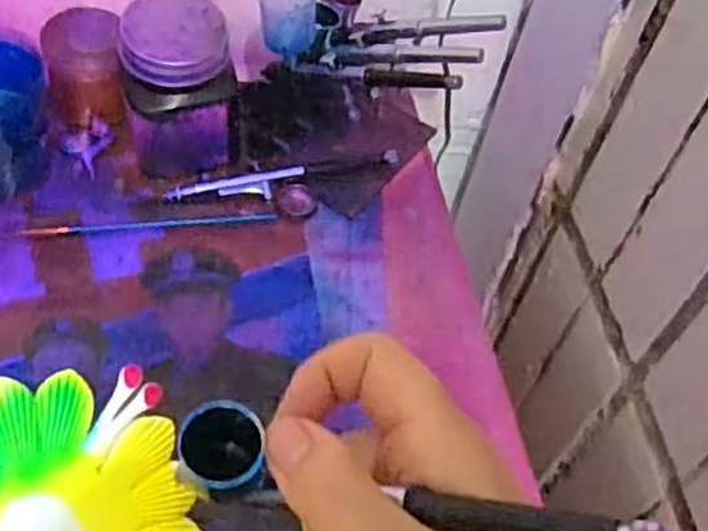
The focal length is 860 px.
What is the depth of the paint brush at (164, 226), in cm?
52.5
